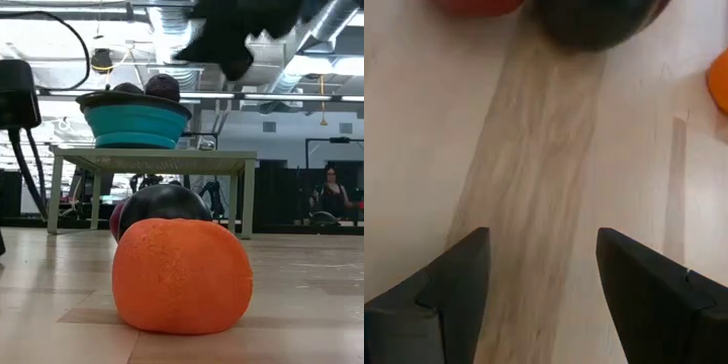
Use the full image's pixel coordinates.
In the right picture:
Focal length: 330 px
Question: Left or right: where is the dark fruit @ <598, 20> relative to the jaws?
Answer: right

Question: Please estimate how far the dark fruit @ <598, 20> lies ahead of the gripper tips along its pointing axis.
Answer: approximately 52 mm

